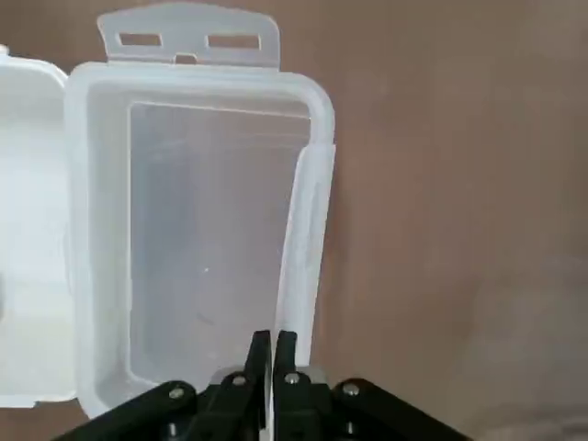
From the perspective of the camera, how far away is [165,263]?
0.327m

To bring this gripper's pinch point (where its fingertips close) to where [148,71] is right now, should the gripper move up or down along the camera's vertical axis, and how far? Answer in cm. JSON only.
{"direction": "up", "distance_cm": 13.5}

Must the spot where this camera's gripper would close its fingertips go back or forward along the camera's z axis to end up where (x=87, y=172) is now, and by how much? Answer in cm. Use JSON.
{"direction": "forward", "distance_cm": 6.0}

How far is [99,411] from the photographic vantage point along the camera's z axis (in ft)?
0.803

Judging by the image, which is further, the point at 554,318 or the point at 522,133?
the point at 554,318

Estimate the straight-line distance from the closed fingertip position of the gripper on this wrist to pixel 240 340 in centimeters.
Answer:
20.3

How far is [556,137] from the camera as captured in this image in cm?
34.4

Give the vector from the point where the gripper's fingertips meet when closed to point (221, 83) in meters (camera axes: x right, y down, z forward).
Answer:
(-0.029, -0.125, 0.024)

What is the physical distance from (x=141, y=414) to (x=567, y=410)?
1.701 feet

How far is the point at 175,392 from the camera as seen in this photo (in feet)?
0.337

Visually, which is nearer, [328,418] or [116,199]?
[328,418]

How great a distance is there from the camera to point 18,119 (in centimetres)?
28.8

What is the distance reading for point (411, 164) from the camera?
1.111 feet

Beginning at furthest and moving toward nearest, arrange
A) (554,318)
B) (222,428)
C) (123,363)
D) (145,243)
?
(554,318)
(145,243)
(123,363)
(222,428)

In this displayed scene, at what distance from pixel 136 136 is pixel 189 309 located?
0.163 m

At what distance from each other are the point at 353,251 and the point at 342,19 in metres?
0.210

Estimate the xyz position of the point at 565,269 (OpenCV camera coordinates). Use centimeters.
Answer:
(28.9, 5.1, 37.8)

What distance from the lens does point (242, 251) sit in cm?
33.0

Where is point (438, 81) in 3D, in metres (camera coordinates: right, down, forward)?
(0.131, -0.129, 0.323)

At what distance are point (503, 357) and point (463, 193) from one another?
0.199 metres

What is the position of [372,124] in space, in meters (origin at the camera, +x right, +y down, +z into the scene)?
(0.071, -0.090, 0.327)

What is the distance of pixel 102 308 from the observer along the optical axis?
0.820 feet

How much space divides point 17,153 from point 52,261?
0.319 feet

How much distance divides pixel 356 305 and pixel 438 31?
0.882 ft

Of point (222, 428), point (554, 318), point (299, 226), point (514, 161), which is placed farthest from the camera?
point (554, 318)

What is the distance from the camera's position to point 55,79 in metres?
0.216
